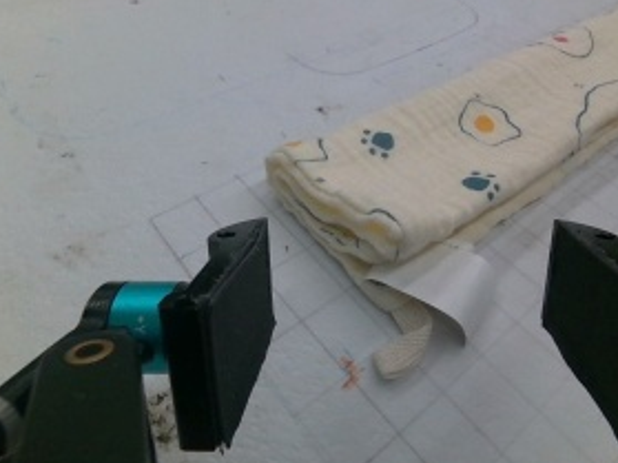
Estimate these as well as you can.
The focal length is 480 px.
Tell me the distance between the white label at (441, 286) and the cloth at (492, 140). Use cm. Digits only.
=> 8.1
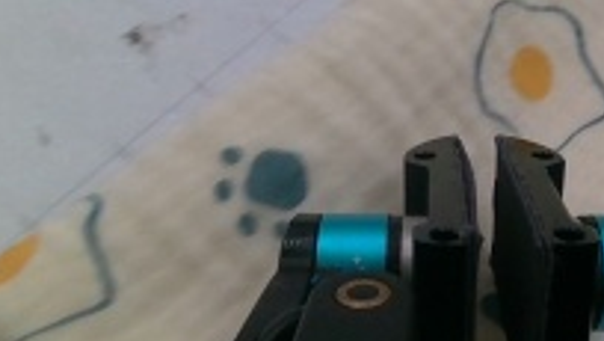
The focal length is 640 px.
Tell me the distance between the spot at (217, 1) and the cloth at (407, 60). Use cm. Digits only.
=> 5.9
